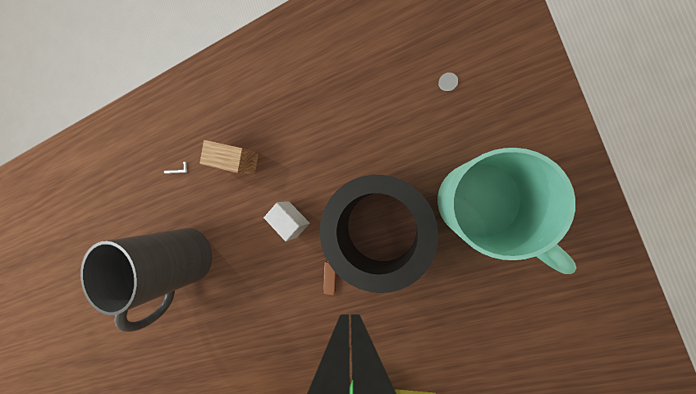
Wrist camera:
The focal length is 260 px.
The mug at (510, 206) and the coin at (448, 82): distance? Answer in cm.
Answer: I get 14.0 cm.
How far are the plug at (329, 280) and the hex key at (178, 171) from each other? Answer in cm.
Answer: Around 24.9 cm, point to point.
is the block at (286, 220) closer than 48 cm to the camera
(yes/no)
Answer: yes
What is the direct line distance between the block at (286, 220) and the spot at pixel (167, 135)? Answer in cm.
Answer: Approximately 22.4 cm.
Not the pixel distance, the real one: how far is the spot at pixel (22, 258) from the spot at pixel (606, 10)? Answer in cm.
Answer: Looks like 167.2 cm.
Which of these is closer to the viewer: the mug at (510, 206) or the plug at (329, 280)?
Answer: The mug sits closer.
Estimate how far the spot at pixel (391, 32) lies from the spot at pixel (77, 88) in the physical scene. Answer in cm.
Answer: It comes to 203.9 cm.
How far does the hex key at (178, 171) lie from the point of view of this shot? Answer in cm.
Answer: It's 34.5 cm away.
